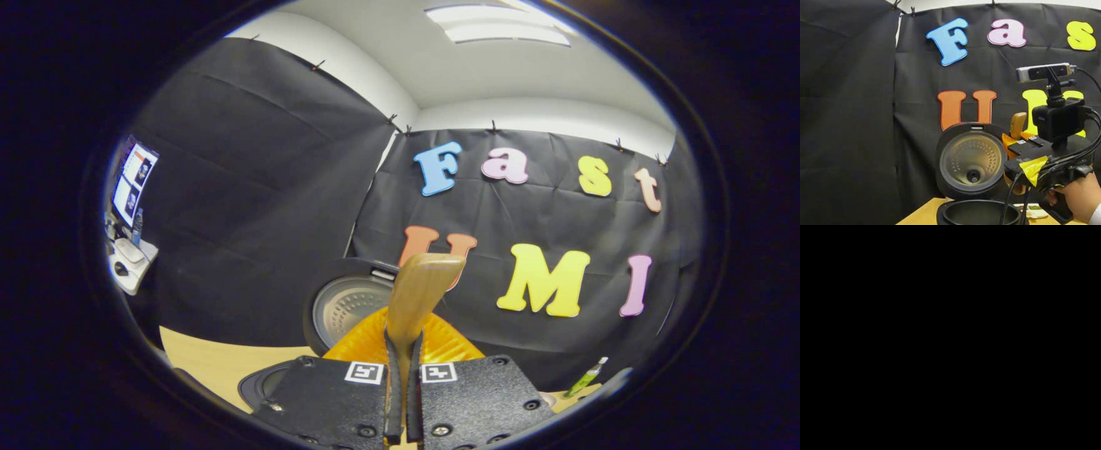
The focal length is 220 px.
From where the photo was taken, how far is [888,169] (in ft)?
3.602

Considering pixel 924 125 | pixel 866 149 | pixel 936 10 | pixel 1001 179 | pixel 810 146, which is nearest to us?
pixel 1001 179

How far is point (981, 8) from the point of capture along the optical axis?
4.123 feet

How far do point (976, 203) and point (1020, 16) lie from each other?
1.253m

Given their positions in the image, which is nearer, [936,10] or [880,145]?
[880,145]

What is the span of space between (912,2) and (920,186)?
1529mm

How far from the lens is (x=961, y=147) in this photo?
581 mm

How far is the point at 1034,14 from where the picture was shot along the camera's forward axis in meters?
1.173

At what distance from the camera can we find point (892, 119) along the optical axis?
1.173 meters

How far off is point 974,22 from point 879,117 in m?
0.871

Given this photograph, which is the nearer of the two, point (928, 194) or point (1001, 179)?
point (1001, 179)

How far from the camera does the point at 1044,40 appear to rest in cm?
113.5

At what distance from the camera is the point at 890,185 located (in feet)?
3.560

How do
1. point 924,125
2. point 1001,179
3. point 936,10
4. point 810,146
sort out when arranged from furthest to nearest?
1. point 936,10
2. point 924,125
3. point 810,146
4. point 1001,179

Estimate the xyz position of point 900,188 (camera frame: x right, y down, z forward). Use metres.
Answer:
(-0.290, 0.477, 1.108)

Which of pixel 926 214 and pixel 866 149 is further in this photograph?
pixel 866 149

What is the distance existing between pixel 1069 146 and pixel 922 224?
2.185 feet

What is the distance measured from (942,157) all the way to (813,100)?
660 millimetres

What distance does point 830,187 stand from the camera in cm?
80.1

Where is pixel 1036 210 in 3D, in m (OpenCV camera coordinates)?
(0.371, 0.472, 0.765)

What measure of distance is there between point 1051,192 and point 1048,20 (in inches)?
50.98

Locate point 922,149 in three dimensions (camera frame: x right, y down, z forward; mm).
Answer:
(-153, 223, 1114)

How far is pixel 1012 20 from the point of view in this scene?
1.198 metres
